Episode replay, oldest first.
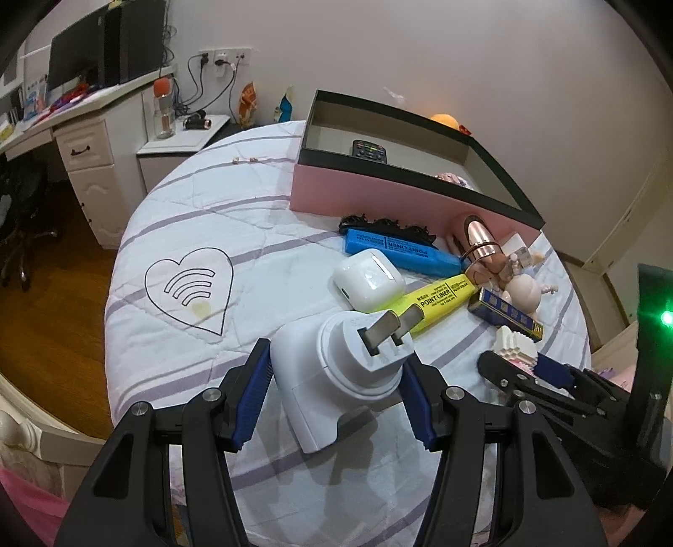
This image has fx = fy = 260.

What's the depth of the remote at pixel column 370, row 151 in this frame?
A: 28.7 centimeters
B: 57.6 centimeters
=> A
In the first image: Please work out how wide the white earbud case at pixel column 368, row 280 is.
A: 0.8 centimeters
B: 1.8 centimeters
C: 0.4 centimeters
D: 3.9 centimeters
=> D
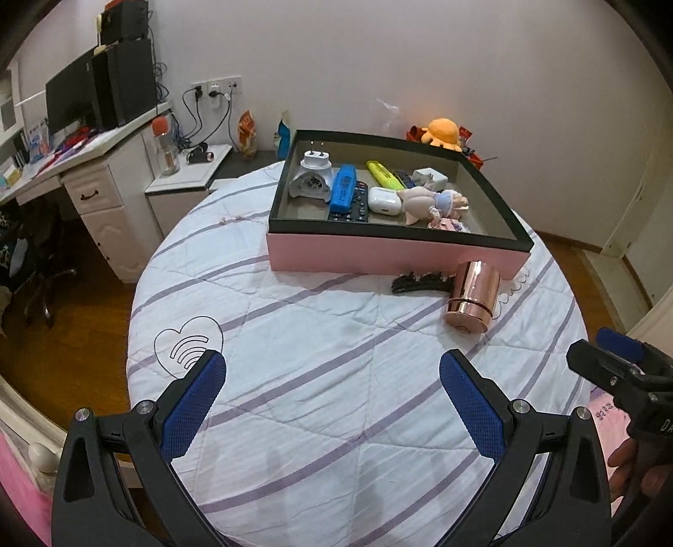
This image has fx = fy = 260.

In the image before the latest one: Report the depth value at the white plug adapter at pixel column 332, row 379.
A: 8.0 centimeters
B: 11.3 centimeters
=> A
